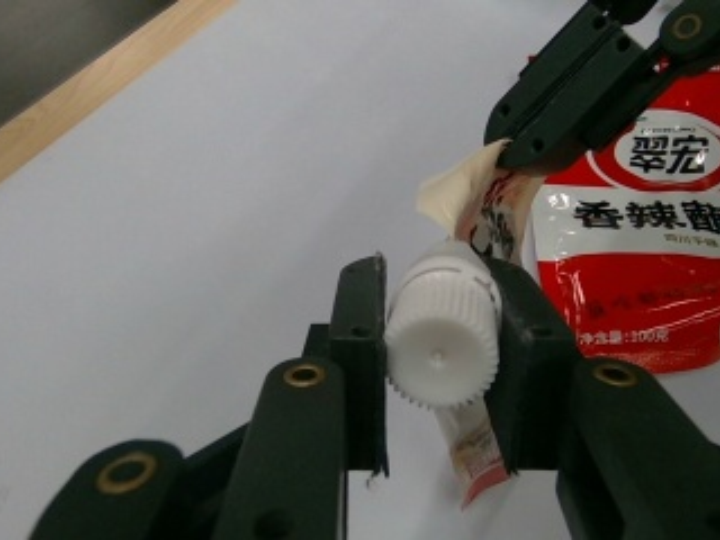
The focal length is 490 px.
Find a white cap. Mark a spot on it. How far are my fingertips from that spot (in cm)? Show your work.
Where the fingertips would meet: at (420, 302), depth ≈ 11.4 cm
White cap: at (446, 302), depth ≈ 8.6 cm
Forward = object depth - fingertip depth = 8.6 - 11.4 = -2.8 cm
Right of the fingertips ≈ 0.2 cm
Down from the fingertips ≈ -0.2 cm
Total distance = sqrt(forward^2 + right^2 + down^2) = sqrt((-2.8)^2 + 0.2^2 + (-0.2)^2) = 2.8 cm
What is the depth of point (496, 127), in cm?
13.0
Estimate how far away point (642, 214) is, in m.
0.265
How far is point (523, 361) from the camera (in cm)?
7.7
